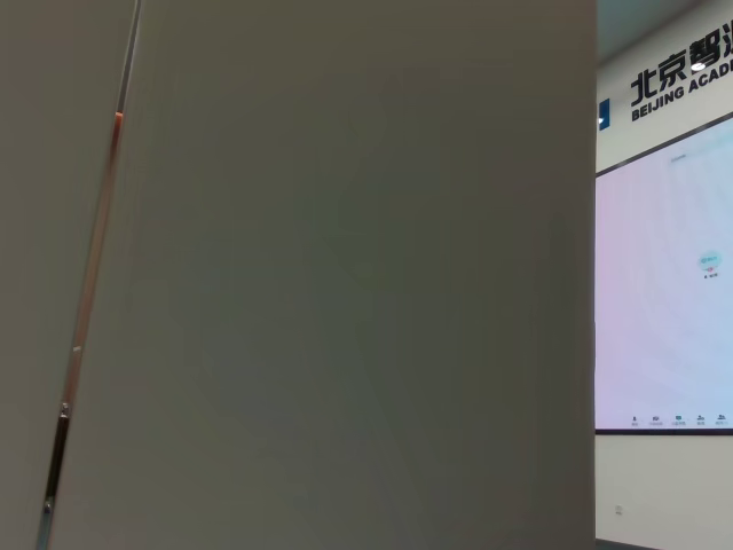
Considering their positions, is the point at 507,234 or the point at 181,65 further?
the point at 507,234

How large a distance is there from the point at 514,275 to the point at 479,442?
139 millimetres

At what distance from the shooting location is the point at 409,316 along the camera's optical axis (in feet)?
1.706

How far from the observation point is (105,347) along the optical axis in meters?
0.417

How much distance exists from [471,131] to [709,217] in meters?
5.165

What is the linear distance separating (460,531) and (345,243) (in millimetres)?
228

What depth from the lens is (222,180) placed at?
18.41 inches

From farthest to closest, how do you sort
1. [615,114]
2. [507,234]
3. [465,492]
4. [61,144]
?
[615,114]
[507,234]
[465,492]
[61,144]

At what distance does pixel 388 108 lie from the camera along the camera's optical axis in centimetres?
53.9

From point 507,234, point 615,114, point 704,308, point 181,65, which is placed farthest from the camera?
point 615,114

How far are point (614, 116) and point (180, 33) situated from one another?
641.3cm

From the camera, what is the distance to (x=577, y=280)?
1.978 feet

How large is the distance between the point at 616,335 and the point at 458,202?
560.3 cm

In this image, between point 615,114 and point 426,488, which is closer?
point 426,488

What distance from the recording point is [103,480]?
0.406 metres

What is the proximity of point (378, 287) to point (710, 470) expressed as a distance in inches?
200.98

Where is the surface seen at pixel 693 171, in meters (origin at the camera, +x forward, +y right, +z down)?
(5.365, 2.443, -0.810)

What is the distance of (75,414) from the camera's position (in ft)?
1.325

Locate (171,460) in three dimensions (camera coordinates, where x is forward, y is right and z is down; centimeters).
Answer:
(42.5, -12.4, 11.1)

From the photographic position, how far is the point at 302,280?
48.4cm

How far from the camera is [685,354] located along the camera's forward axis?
16.979 ft

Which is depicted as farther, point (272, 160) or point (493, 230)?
point (493, 230)

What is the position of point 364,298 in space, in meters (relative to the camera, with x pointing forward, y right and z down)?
(0.505, -0.007, 0.016)
